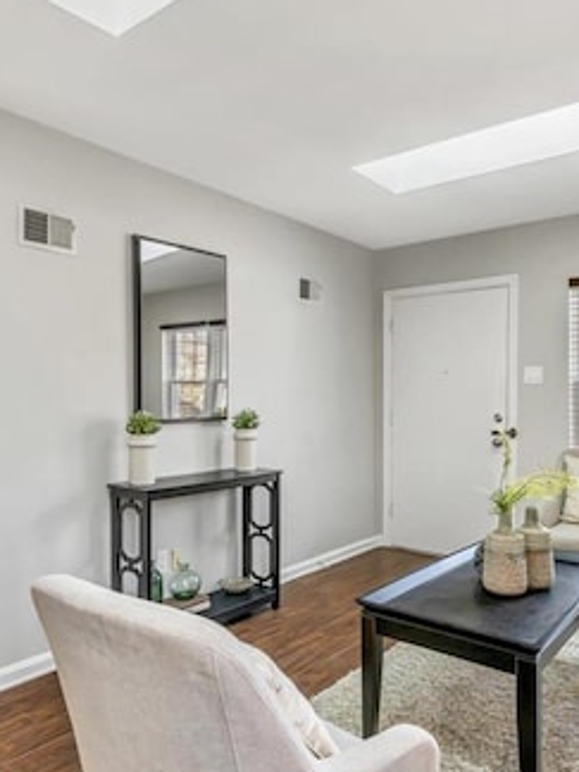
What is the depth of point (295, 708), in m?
1.121
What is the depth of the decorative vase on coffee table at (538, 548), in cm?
229.7
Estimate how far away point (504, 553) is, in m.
2.221
